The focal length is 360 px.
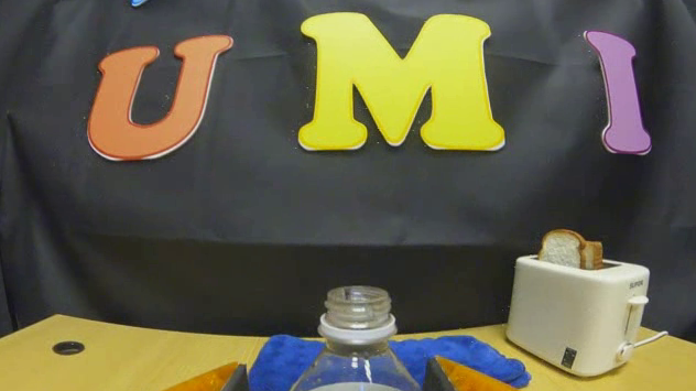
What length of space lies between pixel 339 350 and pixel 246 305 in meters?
0.43

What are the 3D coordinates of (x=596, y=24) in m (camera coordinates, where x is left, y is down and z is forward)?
(-0.581, -0.470, 0.578)

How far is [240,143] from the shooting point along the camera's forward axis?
20.83 inches

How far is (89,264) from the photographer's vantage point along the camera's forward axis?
502 millimetres

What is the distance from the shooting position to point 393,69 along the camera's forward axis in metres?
0.54

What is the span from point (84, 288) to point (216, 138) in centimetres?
41.2

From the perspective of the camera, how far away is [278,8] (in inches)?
22.60

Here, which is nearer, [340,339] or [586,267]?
[340,339]

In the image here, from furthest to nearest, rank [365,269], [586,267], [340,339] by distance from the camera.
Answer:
[365,269] → [586,267] → [340,339]

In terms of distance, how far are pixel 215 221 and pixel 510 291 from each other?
0.49 metres

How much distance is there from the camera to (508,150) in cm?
51.9

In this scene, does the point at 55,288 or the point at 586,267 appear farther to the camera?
the point at 55,288

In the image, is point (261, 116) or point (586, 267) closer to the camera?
point (586, 267)

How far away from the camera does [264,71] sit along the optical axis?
55.1 cm

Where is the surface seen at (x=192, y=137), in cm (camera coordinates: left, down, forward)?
(25.4, -11.3, 53.3)

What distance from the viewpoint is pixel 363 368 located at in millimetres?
117

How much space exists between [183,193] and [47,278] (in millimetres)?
391

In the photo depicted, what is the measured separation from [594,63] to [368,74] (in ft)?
1.53

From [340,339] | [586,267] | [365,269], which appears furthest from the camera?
[365,269]

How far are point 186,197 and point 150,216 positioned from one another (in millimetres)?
75

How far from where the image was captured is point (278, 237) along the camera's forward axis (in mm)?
503

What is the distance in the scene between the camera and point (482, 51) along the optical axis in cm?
53.9

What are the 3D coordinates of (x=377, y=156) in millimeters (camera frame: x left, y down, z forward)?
(-44, -66, 522)
